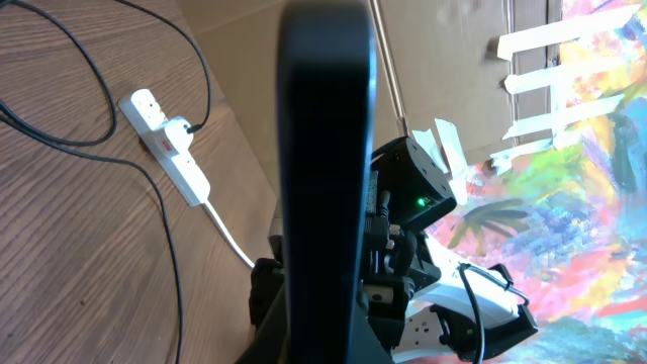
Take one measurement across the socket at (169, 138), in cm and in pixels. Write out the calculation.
Real span: about 20.0 cm
Endpoints: (137, 91), (208, 193)
Apparent span = sqrt((208 - 137)^2 + (193 - 91)^2) = 124 px
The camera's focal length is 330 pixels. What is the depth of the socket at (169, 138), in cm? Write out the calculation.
Distance from the camera = focal length * real span / apparent span = 330 * 20.0 / 124 = 53.2 cm
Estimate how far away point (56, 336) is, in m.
0.306
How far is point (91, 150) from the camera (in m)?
0.406
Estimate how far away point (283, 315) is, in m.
0.073
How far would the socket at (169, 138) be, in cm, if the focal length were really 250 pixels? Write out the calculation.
Distance from the camera = focal length * real span / apparent span = 250 * 20.0 / 124 = 40.3 cm
